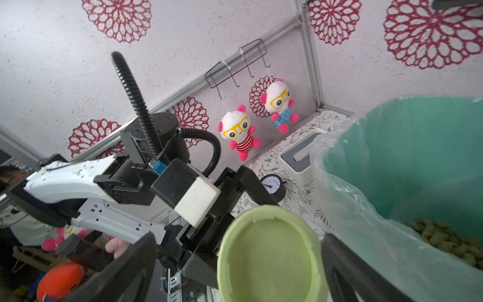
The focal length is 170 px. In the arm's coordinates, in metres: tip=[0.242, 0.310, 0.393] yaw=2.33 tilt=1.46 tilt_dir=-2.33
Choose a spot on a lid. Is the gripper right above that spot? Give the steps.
Lid: at (269, 256)
Going straight down, the gripper lands at: (266, 275)
Gap right in the image ≈ 0.005 m
Gap up in the image ≈ 0.009 m
Image right, in the arm's axes = (cos(yaw), sin(yaw)) = (cos(2.33), sin(2.33)) = (-0.688, 0.725)
Image up, in the arm's axes = (-sin(yaw), cos(yaw)) = (-0.725, -0.688)
Move = gap right * image right + gap up * image up = 0.005 * (-0.688, 0.725) + 0.009 * (-0.725, -0.688) = (-0.010, -0.003) m
Target = tip + move = (0.242, 0.310) + (-0.010, -0.003) = (0.232, 0.307) m
Distance to move = sqrt((-0.010)^2 + (-0.003)^2) = 0.010 m
Lined up (within 0.02 m)? 0.010 < 0.02, so yes
